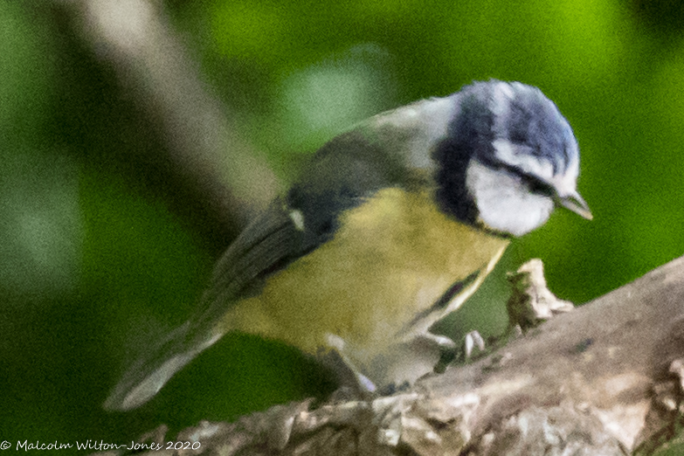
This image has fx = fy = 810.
The bird: how wide?
Options: 0.045m | 0.022m
0.045m

Please tell me how long the bird is.
Options: 0.215m | 0.105m
0.105m

Can you tell how far the bird is from the camera?
Options: 0.158m | 0.317m | 0.633m | 0.079m
0.158m

